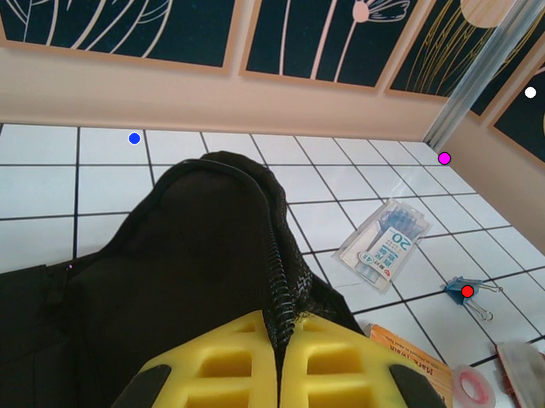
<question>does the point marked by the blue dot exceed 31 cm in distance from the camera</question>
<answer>yes</answer>
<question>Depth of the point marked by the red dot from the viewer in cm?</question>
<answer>47.8 cm</answer>
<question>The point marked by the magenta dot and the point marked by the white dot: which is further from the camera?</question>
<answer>the point marked by the magenta dot</answer>
